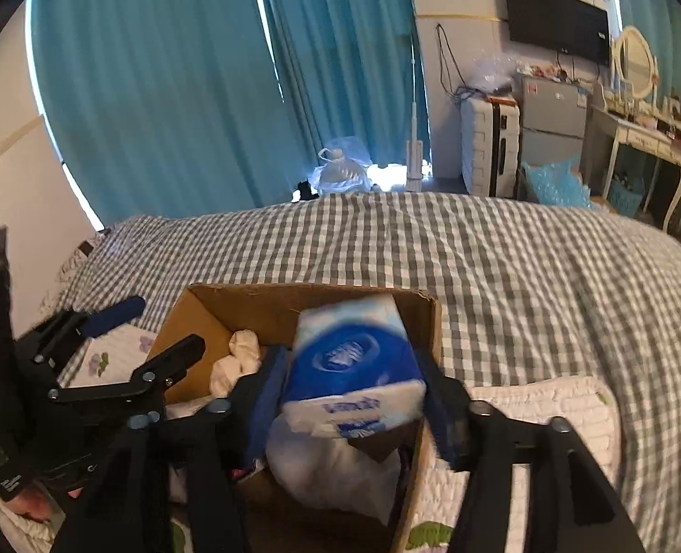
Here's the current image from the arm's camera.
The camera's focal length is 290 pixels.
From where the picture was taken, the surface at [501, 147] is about 121.2 centimeters away.
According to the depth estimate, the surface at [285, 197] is 181.4 centimeters from the camera.
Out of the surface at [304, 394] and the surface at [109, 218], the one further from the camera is the surface at [109, 218].
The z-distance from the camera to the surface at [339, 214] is 41.0 centimeters.
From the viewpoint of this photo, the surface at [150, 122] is 82.6 centimeters away.
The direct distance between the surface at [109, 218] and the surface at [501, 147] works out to 178.3 centimeters.
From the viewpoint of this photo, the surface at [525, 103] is 101.3 centimeters away.
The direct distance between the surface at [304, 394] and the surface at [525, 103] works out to 159.6 centimeters.
